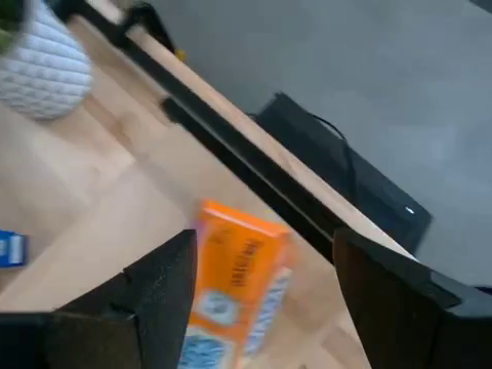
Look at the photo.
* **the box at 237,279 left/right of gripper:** left
